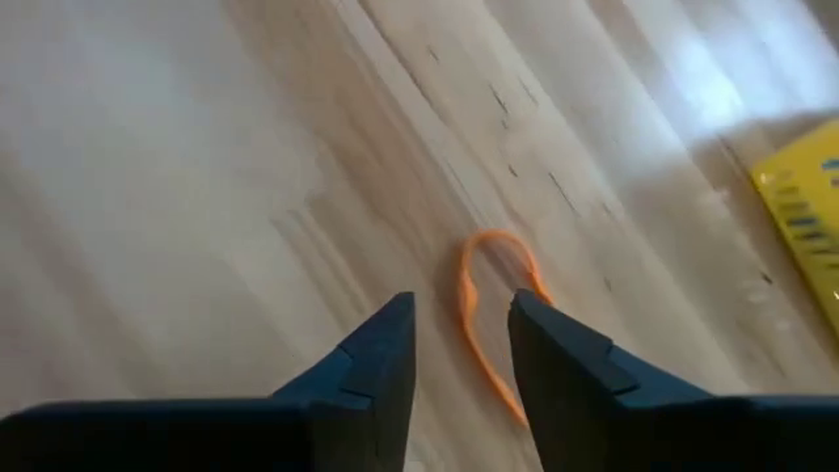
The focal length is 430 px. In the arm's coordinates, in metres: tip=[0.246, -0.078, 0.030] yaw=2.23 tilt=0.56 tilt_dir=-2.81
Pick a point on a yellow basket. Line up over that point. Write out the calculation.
Yellow basket: at (796, 177)
Where the gripper would land: (434, 308)
Error right in the image ≈ 0.146 m
Error up in the image ≈ 0.054 m
Image right, in the arm's axes = (cos(yaw), sin(yaw)) = (cos(2.23), sin(2.23)) = (-0.612, 0.790)
Image up, in the arm's axes = (-sin(yaw), cos(yaw)) = (-0.790, -0.612)
Move = error right × image right + error up × image up = 0.146 × (-0.612, 0.790) + 0.054 × (-0.790, -0.612) = (-0.132, 0.082) m
New position = tip + move = (0.246, -0.078) + (-0.132, 0.082) = (0.114, 0.004) m
Length of the move = √((-0.132)² + 0.082²) = 0.155 m
Lined up before the move (within 0.02 m)? 0.155 ≥ 0.02, so no
